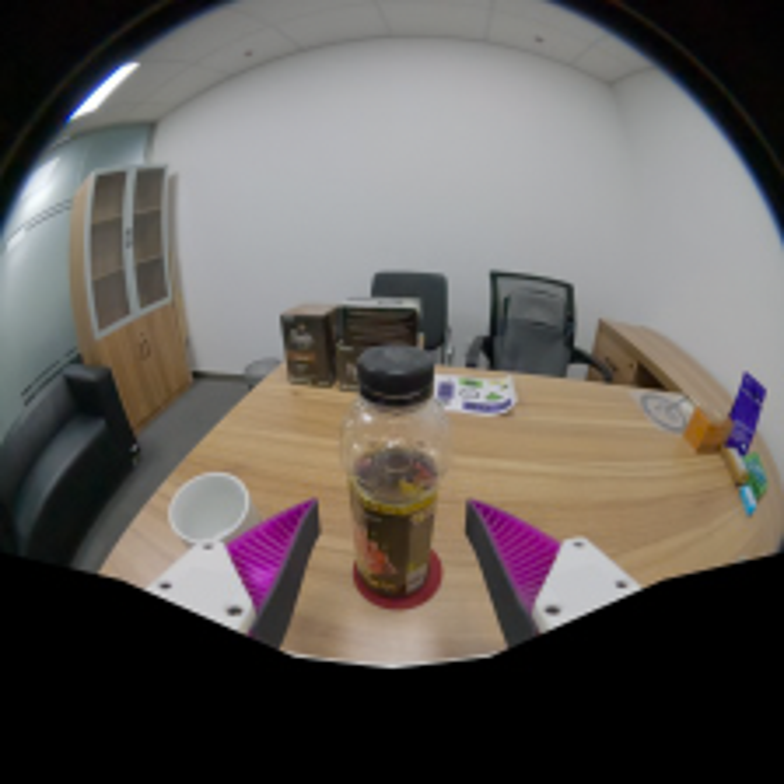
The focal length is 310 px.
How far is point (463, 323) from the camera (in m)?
1.75
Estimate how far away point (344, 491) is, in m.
0.37
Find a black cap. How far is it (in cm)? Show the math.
Position in the image: (386, 372)
Edges: (358, 376), (432, 376)
Size in the image = 432 - 358 = 74 px
Physical size ≈ 3.6 cm
Depth = focal length * physical size / size in the image = 310 * 3.6 / 74 = 15.1 cm
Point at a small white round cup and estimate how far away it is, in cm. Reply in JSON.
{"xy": [208, 509], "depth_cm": 26.3}
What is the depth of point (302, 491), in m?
0.37
